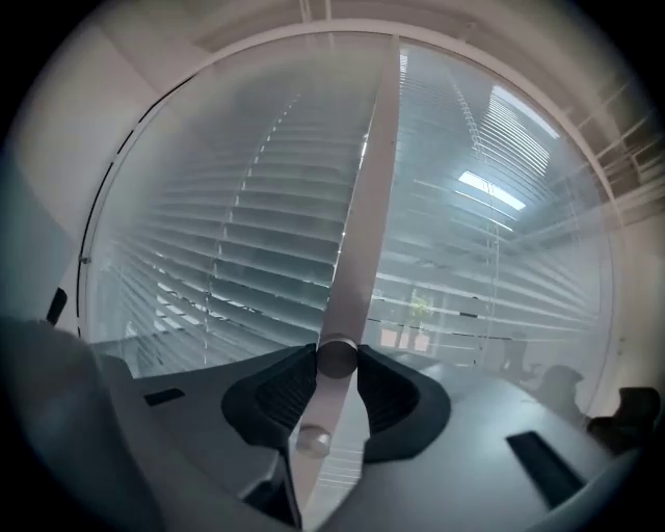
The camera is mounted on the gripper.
Question: What's the range from the camera to the surface at (329, 354)? (Unit: cm)
Answer: 10.1

Question: Depth of the surface at (426, 145) from the viewer? (Unit: cm)
Answer: 15.8

Question: If you stretched a string from the surface at (329, 354) straight to the surface at (426, 145), how long would it be? (Unit: cm)
Answer: 25.8

Question: How far off is the surface at (374, 192) from whoever took this picture? (Unit: cm)
Answer: 11.4

